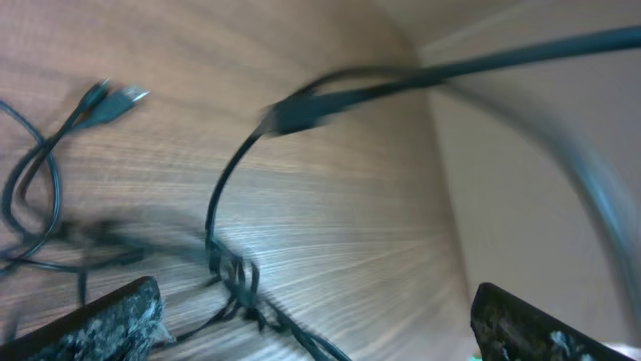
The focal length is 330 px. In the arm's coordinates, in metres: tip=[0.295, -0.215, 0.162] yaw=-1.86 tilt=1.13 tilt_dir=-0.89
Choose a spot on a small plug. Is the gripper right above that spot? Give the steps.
Small plug: pixel (116, 104)
Going straight down, the gripper lands at: (100, 302)
Error right in the picture: about -0.023 m (measured parallel to the ground, though from here the point appears right of the landing spot)
Error up in the picture: about 0.133 m
Picture right, in the arm's axes = (cos(yaw), sin(yaw)) = (cos(-1.86), sin(-1.86)) = (-0.285, -0.958)
Picture up, in the arm's axes = (-sin(yaw), cos(yaw)) = (0.958, -0.285)
Move = error right * picture right + error up * picture up = -0.023 * (-0.285, -0.958) + 0.133 * (0.958, -0.285) = (0.134, -0.016) m
New position = tip + move = (0.295, -0.215) + (0.134, -0.016) = (0.429, -0.231) m
Length of the move = sqrt(0.134^2 + (-0.016)^2) = 0.135 m
Lined up (within 0.02 m)? 0.135 >= 0.02, so no
